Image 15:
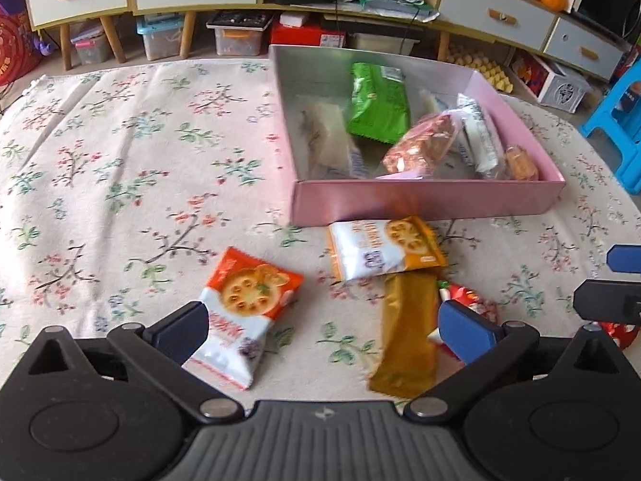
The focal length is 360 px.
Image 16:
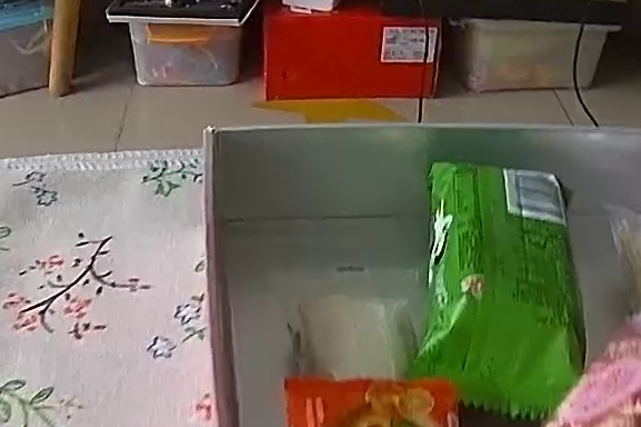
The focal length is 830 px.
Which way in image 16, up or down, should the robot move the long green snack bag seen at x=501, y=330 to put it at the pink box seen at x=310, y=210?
up
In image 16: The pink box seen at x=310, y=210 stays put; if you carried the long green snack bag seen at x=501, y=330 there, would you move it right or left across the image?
left
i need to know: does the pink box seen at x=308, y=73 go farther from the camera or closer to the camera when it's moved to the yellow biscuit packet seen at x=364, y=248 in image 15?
closer
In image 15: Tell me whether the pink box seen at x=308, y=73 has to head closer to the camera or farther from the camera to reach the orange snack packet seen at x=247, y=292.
closer
